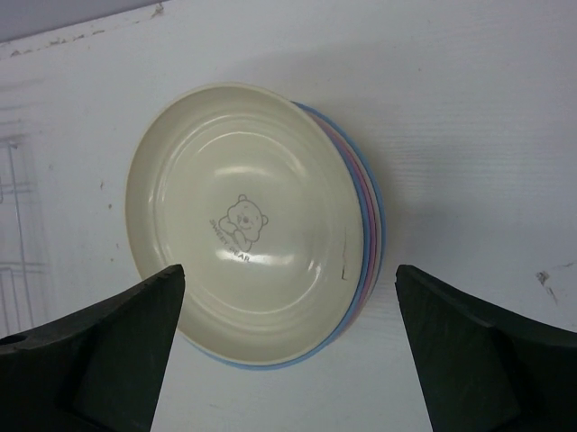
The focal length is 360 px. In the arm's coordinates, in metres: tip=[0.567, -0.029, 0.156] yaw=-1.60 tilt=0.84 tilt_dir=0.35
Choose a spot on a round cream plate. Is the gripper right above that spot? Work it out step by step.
Round cream plate: at (257, 296)
Going straight down, the gripper lands at: (363, 232)
Offset right in the image ≈ -0.067 m
Offset up in the image ≈ -0.044 m
Image right, in the arm's axes = (cos(yaw), sin(yaw)) = (cos(-1.60), sin(-1.60)) = (-0.029, -1.000)
Image up, in the arm's axes = (-sin(yaw), cos(yaw)) = (1.000, -0.029)
Move = offset right × image right + offset up × image up = -0.067 × (-0.029, -1.000) + (-0.044) × (1.000, -0.029) = (-0.042, 0.068) m
New position = tip + move = (0.567, -0.029) + (-0.042, 0.068) = (0.525, 0.039) m
Length of the move = √((-0.042)² + 0.068²) = 0.080 m
Lined up (within 0.02 m)? 0.080 ≥ 0.02, so no
